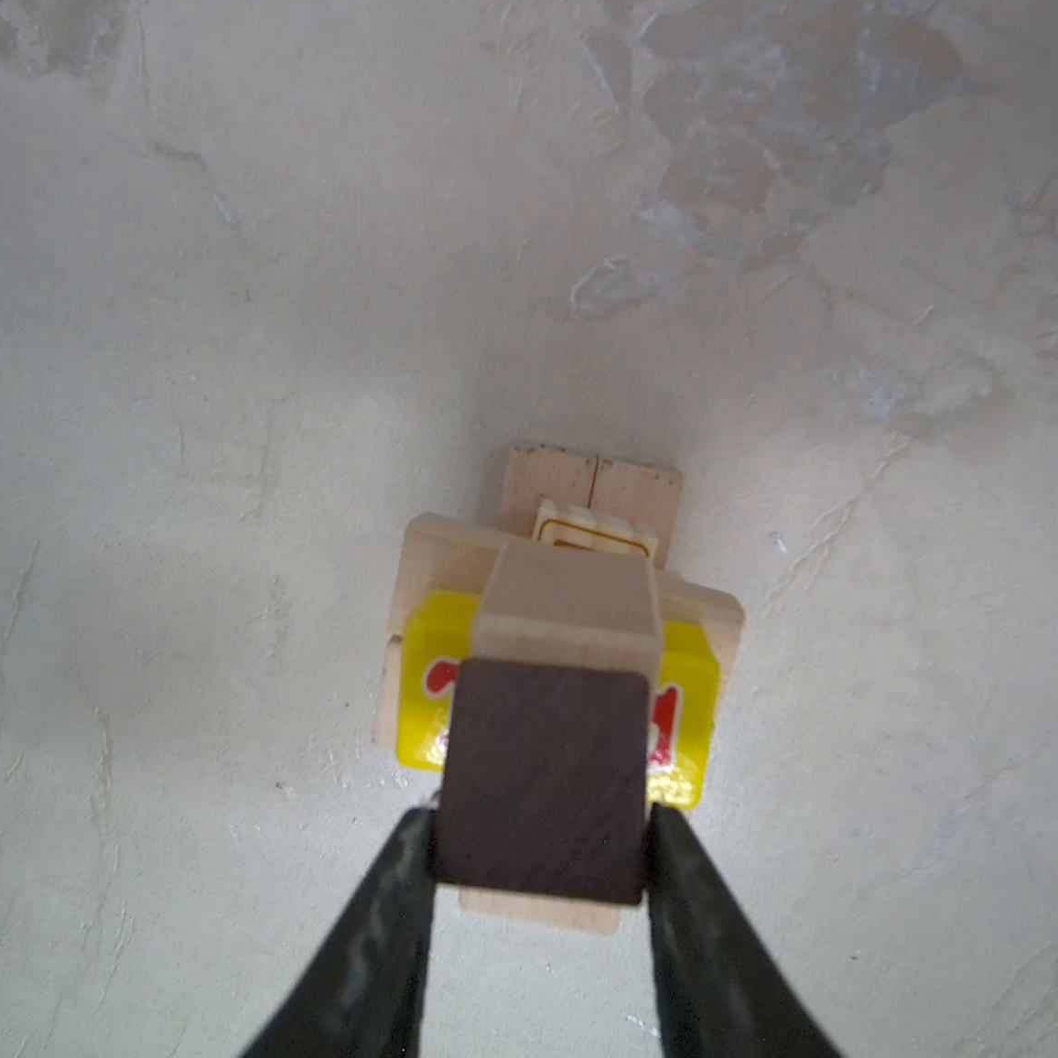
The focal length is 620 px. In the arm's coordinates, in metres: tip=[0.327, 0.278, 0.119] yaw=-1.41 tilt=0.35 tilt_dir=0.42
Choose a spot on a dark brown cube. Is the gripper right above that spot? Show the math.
Dark brown cube: pixel (544, 766)
Going straight down, the gripper lands at: (536, 854)
Gap right in the image ~ 0.001 m
Gap up in the image ~ 0.015 m
Image right, in the arm's axes = (cos(yaw), sin(yaw)) = (cos(-1.41), sin(-1.41)) = (0.160, -0.987)
Image up, in the arm's axes = (-sin(yaw), cos(yaw)) = (0.987, 0.160)
Move = gap right * image right + gap up * image up = 0.001 * (0.160, -0.987) + 0.015 * (0.987, 0.160) = (0.015, 0.001) m
Goal = tip + move = (0.327, 0.278) + (0.015, 0.001) = (0.342, 0.279) m
Length of the move = sqrt(0.015**2 + 0.001**2) = 0.015 m
Lined up (within 0.02 m)? 0.015 < 0.02, so yes
